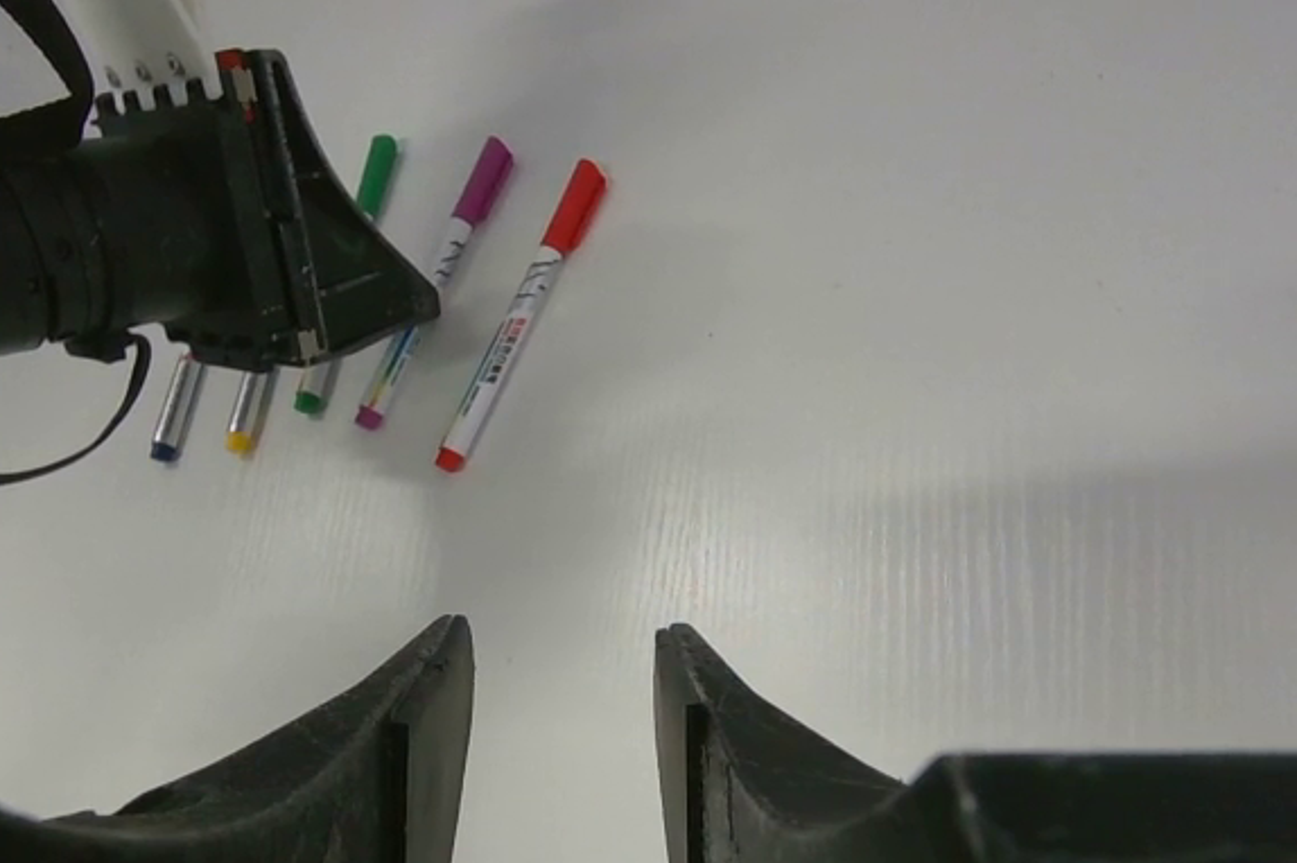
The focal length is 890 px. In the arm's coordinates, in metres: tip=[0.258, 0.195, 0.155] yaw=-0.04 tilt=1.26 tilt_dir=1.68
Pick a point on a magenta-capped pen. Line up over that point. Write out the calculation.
Magenta-capped pen: at (493, 168)
Going straight down, the gripper lands at: (783, 735)
Offset right in the image: about -0.108 m
Offset up in the image: about 0.246 m
Image right, in the arm's axes = (cos(yaw), sin(yaw)) = (cos(-0.04), sin(-0.04)) = (0.999, -0.040)
Image up, in the arm's axes = (-sin(yaw), cos(yaw)) = (0.040, 0.999)
Move = offset right * image right + offset up * image up = -0.108 * (0.999, -0.040) + 0.246 * (0.040, 0.999) = (-0.098, 0.250) m
New position = tip + move = (0.258, 0.195) + (-0.098, 0.250) = (0.160, 0.445) m
Distance to move = sqrt((-0.098)^2 + 0.250^2) = 0.269 m
Already lined up (within 0.02 m)? 0.269 >= 0.02, so no
